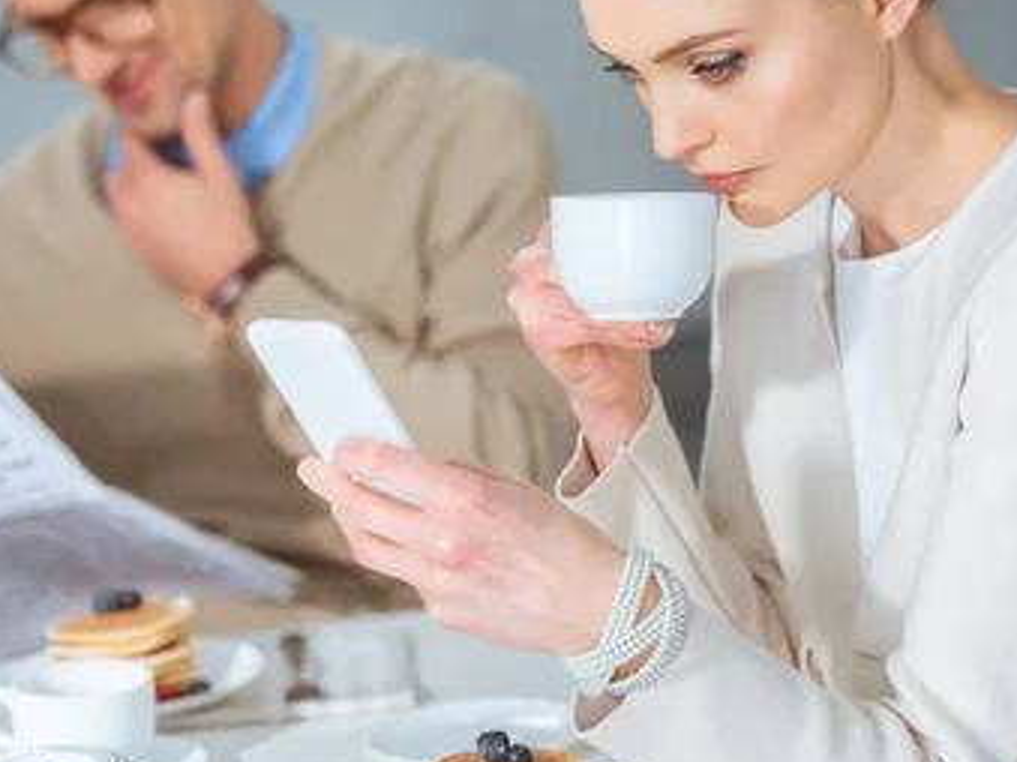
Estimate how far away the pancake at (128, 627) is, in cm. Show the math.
Opposite edges: (49, 647), (189, 615)
Actual span ~ 10.0 cm
Span in the image = sqrt((189 - 49)**2 + (647 - 615)**2) = 144 px
Focal length ~ 2630 px
Distance = focal length * actual span / span in the image = 2630 * 10.0 / 144 = 182.6 cm
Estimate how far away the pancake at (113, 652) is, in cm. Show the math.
Opposite edges: (53, 657), (193, 647)
Actual span ~ 9.7 cm
Span in the image = sqrt((193 - 53)**2 + (657 - 647)**2) = 140 px
Distance = focal length * actual span / span in the image = 2630 * 9.7 / 140 = 182.2 cm
